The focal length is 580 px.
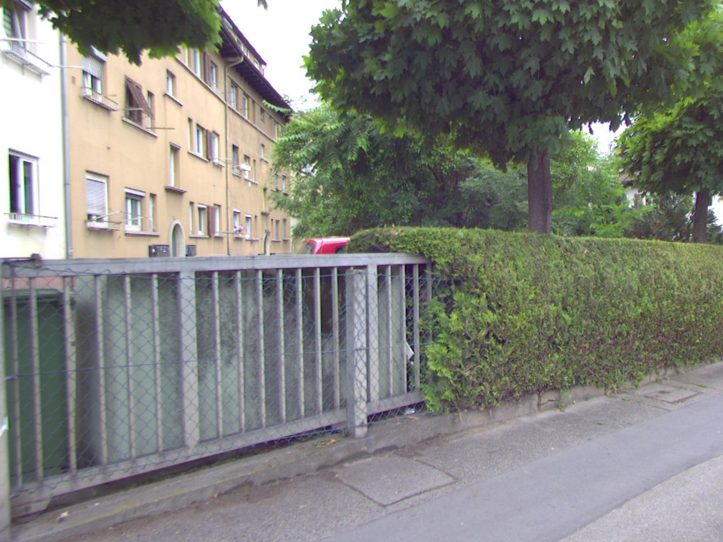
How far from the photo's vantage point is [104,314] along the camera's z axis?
10.1 ft

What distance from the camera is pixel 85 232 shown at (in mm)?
14151

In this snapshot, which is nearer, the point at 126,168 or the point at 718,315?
the point at 718,315

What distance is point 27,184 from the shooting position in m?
12.3

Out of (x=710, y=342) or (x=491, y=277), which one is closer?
(x=491, y=277)

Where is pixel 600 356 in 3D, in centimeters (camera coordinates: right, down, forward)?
(241, 83, 568)

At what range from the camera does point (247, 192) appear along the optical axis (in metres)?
30.4

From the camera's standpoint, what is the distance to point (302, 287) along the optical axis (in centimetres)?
373

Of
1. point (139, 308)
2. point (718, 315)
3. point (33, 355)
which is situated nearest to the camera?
point (33, 355)

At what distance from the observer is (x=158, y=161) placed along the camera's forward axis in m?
18.7

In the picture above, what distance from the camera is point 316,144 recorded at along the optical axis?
42.9 ft

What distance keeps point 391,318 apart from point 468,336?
611 millimetres

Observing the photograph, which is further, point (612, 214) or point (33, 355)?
point (612, 214)

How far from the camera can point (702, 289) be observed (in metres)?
6.96

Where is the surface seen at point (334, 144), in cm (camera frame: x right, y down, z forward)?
(-64, -297, 1432)

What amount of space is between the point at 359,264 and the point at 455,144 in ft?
7.53

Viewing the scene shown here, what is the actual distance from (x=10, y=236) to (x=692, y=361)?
37.7 feet

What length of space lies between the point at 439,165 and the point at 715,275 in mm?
6678

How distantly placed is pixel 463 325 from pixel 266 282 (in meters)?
1.56

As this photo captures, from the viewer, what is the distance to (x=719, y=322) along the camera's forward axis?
24.2 feet

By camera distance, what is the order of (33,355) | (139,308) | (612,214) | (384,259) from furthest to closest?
(612,214) → (384,259) → (139,308) → (33,355)

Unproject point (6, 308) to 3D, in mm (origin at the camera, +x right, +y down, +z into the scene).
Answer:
(-1558, 160, 2723)

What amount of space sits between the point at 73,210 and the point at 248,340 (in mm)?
11599
